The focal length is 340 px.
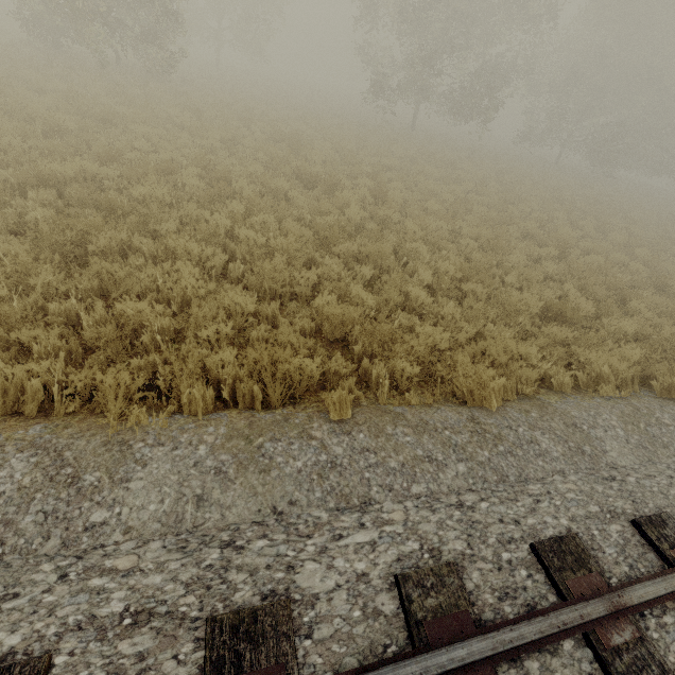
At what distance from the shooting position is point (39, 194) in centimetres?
608

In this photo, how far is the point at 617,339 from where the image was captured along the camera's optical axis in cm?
705

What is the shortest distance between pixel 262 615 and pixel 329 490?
102 cm

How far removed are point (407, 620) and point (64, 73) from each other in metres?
22.4

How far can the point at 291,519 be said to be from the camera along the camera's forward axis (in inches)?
104

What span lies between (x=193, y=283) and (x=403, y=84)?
27.5 m

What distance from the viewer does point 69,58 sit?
1737cm

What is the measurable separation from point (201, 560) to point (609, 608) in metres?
2.77

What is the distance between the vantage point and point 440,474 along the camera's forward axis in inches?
129

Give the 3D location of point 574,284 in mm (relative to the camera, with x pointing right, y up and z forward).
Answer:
(5971, 1326, 8526)

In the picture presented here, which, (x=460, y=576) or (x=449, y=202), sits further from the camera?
(x=449, y=202)

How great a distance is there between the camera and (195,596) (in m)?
2.06

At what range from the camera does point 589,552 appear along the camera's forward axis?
2.77 metres

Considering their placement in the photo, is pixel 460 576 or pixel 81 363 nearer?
pixel 460 576

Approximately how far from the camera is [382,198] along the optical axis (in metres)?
11.0

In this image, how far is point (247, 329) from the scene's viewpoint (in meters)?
4.95

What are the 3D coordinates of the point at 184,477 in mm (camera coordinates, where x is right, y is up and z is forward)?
(-1231, -1119, 2731)

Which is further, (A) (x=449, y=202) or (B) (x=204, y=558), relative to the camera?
(A) (x=449, y=202)

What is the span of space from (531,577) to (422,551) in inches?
33.6

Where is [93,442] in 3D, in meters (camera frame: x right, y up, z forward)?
(-2.05, -0.88, 2.86)

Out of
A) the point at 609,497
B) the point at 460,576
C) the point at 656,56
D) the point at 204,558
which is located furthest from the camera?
the point at 656,56

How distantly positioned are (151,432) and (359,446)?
1.92m

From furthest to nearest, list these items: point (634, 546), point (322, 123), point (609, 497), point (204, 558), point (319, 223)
point (322, 123)
point (319, 223)
point (609, 497)
point (634, 546)
point (204, 558)
